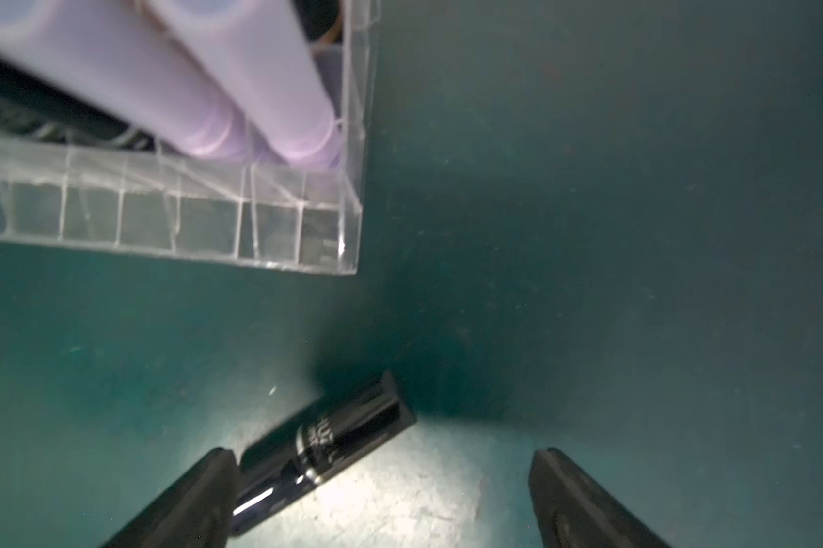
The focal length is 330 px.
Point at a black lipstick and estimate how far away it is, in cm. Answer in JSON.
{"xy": [324, 440], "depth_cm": 11.6}
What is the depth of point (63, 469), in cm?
13.7
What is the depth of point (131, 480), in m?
0.135
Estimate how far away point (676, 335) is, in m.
0.127
